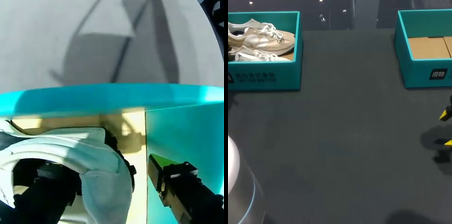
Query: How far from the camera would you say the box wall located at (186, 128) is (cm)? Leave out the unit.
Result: 8.8
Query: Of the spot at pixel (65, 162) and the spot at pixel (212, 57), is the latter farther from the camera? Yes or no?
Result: yes
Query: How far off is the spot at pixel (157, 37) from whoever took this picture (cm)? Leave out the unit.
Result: 19.3
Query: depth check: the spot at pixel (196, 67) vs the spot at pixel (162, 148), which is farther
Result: spot at pixel (196, 67)
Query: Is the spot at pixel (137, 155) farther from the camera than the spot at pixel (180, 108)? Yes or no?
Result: yes
